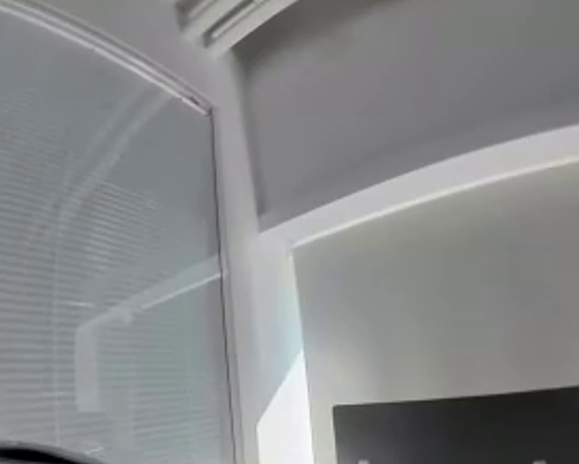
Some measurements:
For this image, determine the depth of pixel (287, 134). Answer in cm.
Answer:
159.5 centimeters
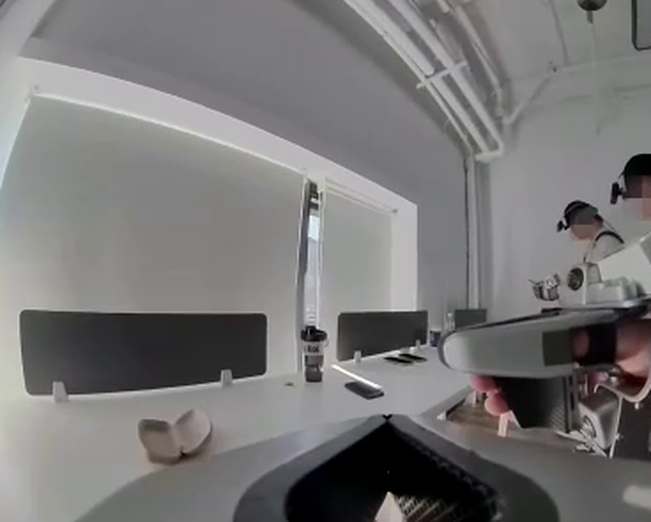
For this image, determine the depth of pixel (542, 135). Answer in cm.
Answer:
223.9 centimeters
